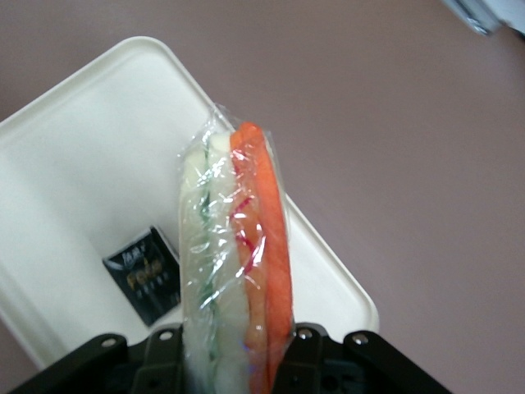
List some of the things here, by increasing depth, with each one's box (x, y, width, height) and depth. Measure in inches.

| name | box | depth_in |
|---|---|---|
| black packet | [103, 227, 77, 100] | 10.8 |
| white tray | [0, 37, 378, 331] | 12.0 |

